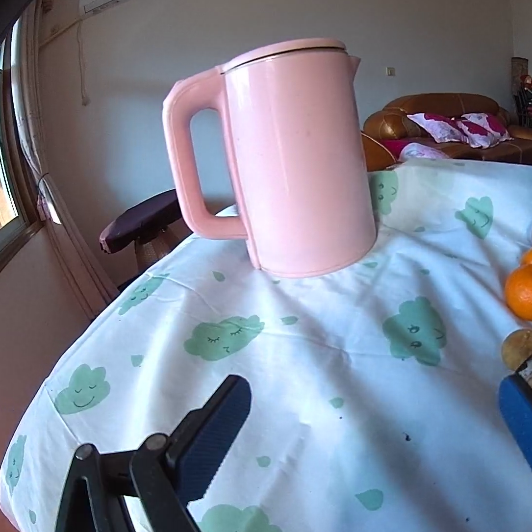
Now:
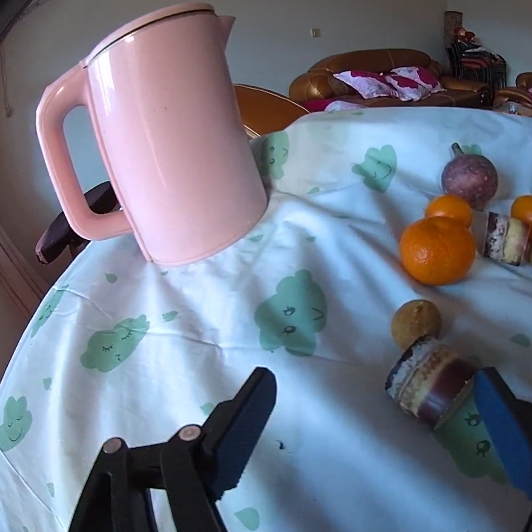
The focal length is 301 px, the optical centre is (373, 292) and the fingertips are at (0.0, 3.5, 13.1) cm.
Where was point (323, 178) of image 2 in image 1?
[428, 220]
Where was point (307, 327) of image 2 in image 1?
[431, 343]
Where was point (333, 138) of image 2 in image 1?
[439, 184]
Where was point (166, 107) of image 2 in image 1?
[309, 132]
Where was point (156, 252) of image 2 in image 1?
[268, 261]
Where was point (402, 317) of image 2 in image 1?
[513, 342]
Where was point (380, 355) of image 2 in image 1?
[490, 372]
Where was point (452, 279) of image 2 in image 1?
out of view
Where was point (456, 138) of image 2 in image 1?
out of view
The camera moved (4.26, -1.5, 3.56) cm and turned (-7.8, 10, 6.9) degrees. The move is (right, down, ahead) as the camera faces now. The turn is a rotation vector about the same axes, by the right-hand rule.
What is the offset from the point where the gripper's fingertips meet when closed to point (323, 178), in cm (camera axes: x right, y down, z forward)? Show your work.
Same point in image 1: (428, 220)
Lens distortion: too large to triangulate
Depth by eye ≈ 28.7 cm
Right of the camera ≈ -5.1 cm
Down from the camera ≈ -11.5 cm
From the fingertips = (right, down, depth) - fingertips = (-5.1, -11.5, 28.7) - (0.0, 3.5, 13.1) = (-5.1, -15.0, 15.6) cm
Between the fingers? no
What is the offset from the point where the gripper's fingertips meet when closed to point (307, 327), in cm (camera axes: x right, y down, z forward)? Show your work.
Same point in image 1: (431, 343)
Lens distortion: small
Corrected for the turn = (431, 343) rotated by (7.8, -10, -6.9) degrees = (381, 297)
Shift in x = 381 - 307 = 74 px
Pixels from centre = 381 - 373 = 8 px
Depth = (focal length * move right - pixels from centre * move ahead) / shift = (301 * 4.26 - 8 * 3.56) / 74 = (1282.26 - 28.48) / 74 = 1253.78 / 74 = 16.9 cm
Right of the camera = (x - centre x) * depth / focal length = (307 - 373) * 16.9 / 301 = -3.7 cm
Down from the camera = (y - centre y) * depth / focal length = (327 - 292) * 16.9 / 301 = 2.0 cm
From the fingertips = (right, down, depth) - fingertips = (-3.7, 2.0, 16.9) - (0.0, 3.5, 13.1) = (-3.7, -1.5, 3.8) cm
Between the fingers? no
